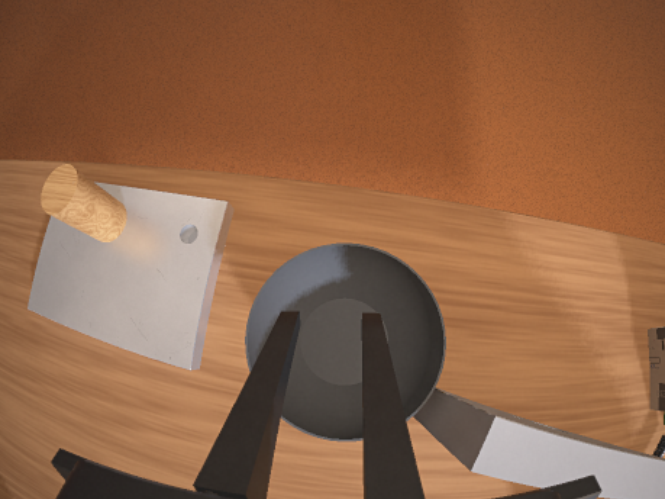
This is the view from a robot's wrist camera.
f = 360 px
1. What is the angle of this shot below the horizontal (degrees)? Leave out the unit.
76
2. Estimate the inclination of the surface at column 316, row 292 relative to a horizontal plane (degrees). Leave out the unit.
49
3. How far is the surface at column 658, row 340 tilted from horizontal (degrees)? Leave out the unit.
90
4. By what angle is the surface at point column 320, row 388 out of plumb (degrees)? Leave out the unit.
44
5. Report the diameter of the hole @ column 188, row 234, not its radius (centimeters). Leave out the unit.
1.4
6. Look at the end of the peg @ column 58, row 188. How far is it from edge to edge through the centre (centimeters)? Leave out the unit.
3.4
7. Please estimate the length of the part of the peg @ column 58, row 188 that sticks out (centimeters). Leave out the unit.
6.3
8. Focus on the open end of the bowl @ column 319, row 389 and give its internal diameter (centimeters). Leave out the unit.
10.4
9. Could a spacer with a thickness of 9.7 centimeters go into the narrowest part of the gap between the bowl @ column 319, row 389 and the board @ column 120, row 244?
no
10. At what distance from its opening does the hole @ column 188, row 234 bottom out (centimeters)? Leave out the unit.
1.5
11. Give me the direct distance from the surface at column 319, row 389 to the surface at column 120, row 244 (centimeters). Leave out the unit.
17.4
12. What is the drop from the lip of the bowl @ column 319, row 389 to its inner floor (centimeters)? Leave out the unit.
4.8
